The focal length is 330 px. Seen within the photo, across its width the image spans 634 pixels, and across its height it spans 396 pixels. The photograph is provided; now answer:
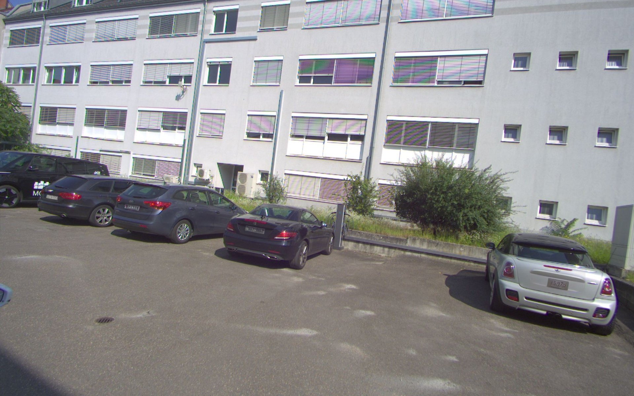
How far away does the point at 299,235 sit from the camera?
22.6 feet

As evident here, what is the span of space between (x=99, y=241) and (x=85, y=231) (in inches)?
59.7

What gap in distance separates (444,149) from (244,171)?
10.8 meters

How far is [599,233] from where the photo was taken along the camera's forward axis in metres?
13.1

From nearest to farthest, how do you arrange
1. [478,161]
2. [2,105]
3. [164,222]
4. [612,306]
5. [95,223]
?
[612,306]
[164,222]
[95,223]
[478,161]
[2,105]

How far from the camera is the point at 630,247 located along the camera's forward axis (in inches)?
308

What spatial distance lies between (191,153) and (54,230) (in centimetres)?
1252

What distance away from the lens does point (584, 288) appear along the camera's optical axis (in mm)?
5017

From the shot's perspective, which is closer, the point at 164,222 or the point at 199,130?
the point at 164,222

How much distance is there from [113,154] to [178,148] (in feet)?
18.9

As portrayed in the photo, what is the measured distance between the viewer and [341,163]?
55.5 ft

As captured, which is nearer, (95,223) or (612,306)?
(612,306)

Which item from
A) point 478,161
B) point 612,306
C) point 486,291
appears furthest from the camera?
point 478,161

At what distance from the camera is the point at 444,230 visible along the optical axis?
11546mm

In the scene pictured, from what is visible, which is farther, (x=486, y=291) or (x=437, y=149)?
(x=437, y=149)

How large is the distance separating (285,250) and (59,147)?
26.8 m

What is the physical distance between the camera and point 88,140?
77.3ft

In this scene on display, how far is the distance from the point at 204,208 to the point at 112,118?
22.7m

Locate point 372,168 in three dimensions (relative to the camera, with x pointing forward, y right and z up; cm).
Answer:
(1635, 273, 184)

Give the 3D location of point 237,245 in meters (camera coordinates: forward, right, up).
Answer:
(6.94, -1.72, -0.78)

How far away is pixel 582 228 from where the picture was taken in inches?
523

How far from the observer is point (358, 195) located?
14250 millimetres

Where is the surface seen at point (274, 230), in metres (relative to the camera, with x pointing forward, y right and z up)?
(6.71, -0.91, -0.47)
